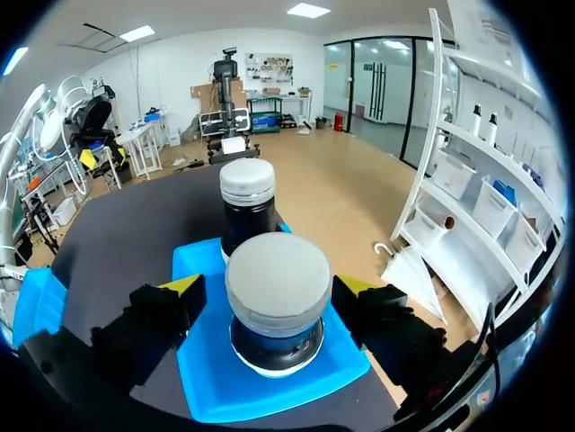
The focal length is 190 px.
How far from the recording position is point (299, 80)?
366.6 centimetres

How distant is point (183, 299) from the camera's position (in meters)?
0.078

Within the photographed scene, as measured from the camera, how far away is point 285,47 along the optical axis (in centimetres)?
304.4

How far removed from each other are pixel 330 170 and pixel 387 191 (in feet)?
2.500

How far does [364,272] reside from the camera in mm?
1152

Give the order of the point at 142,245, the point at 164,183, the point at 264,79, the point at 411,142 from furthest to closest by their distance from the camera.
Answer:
the point at 264,79 > the point at 411,142 > the point at 164,183 > the point at 142,245

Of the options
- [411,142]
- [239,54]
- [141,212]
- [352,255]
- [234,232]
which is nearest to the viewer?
[234,232]

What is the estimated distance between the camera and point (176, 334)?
6.3cm

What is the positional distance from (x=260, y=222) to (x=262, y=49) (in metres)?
4.453

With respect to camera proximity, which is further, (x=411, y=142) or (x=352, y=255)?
(x=411, y=142)

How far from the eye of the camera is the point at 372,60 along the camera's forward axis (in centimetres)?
239.7

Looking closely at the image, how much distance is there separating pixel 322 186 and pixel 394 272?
3.945 ft

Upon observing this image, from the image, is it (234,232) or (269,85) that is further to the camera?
(269,85)

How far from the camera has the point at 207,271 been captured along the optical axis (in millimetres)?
271

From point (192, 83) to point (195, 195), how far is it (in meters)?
3.827

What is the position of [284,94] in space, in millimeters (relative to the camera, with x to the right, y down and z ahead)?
(168, -2608, 3720)

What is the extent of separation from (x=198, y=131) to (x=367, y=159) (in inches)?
124.63

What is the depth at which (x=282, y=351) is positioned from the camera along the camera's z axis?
0.271ft

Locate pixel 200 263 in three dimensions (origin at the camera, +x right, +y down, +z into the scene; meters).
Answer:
(-0.112, 0.077, 0.258)

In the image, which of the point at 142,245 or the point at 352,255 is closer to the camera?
the point at 142,245

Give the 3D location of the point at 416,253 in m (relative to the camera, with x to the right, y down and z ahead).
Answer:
(0.954, 0.291, 1.021)

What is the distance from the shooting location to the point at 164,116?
3065mm

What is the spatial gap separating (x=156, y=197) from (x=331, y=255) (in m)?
1.158
